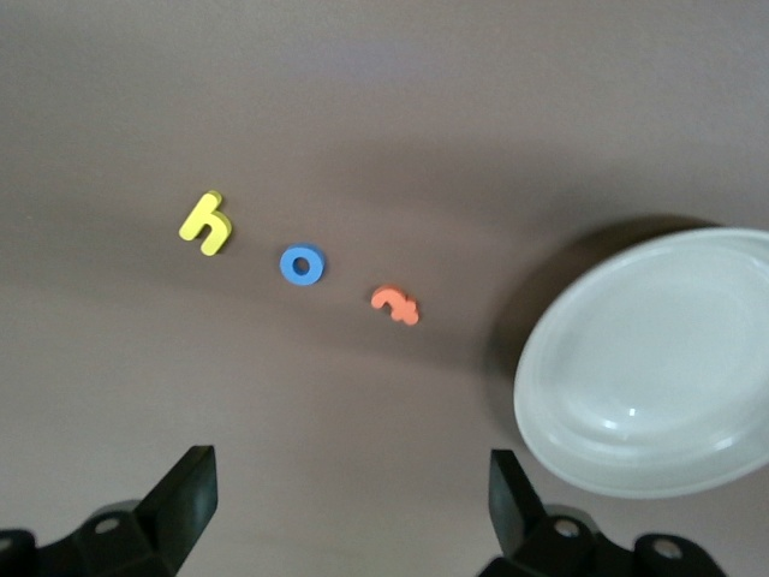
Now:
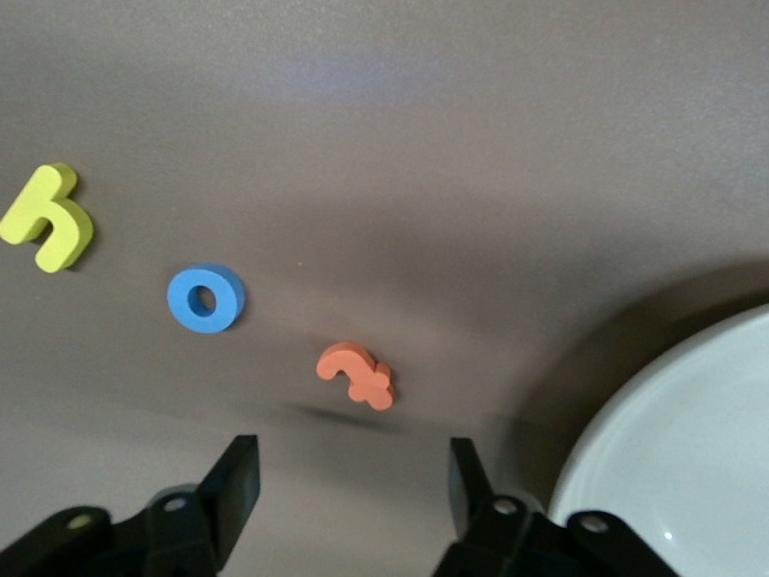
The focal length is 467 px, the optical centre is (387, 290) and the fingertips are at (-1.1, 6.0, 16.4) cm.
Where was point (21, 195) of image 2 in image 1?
[193, 212]
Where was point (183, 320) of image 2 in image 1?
[290, 279]
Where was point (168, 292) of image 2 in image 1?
[280, 263]
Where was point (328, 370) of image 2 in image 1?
[378, 303]
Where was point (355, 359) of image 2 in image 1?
[394, 294]
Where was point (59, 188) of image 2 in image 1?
[214, 205]
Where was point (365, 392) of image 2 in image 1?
[401, 314]
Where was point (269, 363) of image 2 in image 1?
[342, 301]
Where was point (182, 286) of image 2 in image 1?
[288, 259]
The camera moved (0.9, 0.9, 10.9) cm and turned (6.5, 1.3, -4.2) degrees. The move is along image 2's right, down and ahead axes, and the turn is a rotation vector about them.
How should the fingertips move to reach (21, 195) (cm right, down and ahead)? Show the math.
Match in image 1: (193, 212)
Lens distortion: small
Corrected for the turn = (193, 212) rotated by (-6.5, -1.3, 4.2) degrees = (188, 251)
Disparity in x = 188 - 21 = 167 px
Pixels from centre = 188 - 387 = -199 px
Depth = (focal length * move right - pixels from centre * move ahead) / disparity = (467 * 0.9 - (-199) * 10.9) / 167 = (420.3 - (-2169.1)) / 167 = 2589.4 / 167 = 15.5 cm
Right of the camera: about -12.3 cm
Down from the camera: about -3.2 cm
From the fingertips = (right, down, depth) - fingertips = (-12.3, -3.2, 15.5) - (-1.1, 6.0, 16.4) = (-11.2, -9.2, -0.9) cm
Between the fingers? no
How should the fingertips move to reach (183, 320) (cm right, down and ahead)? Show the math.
Match in image 1: (290, 279)
Lens distortion: small
Corrected for the turn = (290, 279) rotated by (-6.5, -1.3, 4.2) degrees = (278, 325)
Disparity in x = 278 - 183 = 95 px
Pixels from centre = 278 - 387 = -109 px
Depth = (focal length * move right - pixels from centre * move ahead) / disparity = (467 * 0.9 - (-109) * 10.9) / 95 = (420.3 - (-1188.1)) / 95 = 1608.4 / 95 = 16.9 cm
Right of the camera = (x - centre x) * depth / focal length = (183 - 387) * 16.9 / 467 = -7.4 cm
Down from the camera = (y - centre y) * depth / focal length = (320 - 290) * 16.9 / 467 = 1.1 cm
From the fingertips = (right, down, depth) - fingertips = (-7.4, 1.1, 16.9) - (-1.1, 6.0, 16.4) = (-6.3, -4.9, 0.5) cm
Between the fingers? no
